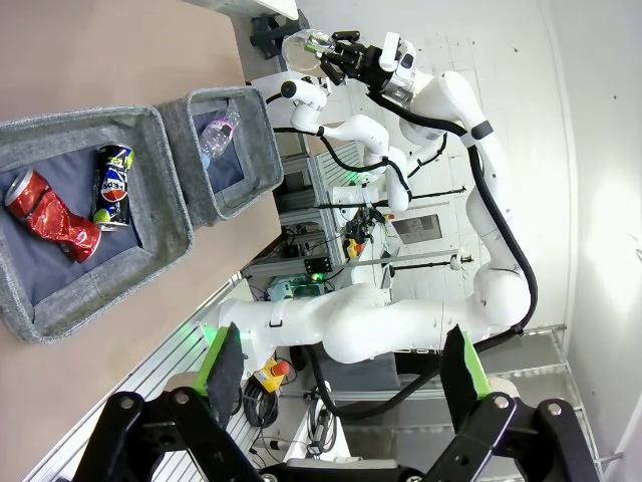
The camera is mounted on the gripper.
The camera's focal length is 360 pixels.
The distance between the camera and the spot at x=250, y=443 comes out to 92.1 centimeters.
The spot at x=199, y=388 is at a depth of 10.4 centimeters.
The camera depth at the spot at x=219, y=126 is 64.8 centimeters.
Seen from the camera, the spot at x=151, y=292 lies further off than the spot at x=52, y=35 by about 18.2 centimeters.
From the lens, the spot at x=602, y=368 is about 255.3 centimeters away.
